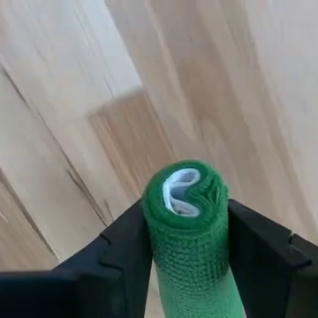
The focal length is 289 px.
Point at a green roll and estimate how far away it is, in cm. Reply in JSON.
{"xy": [185, 220], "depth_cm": 8.3}
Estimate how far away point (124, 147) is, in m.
0.14
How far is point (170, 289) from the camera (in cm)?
9.4
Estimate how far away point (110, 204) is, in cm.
15.4
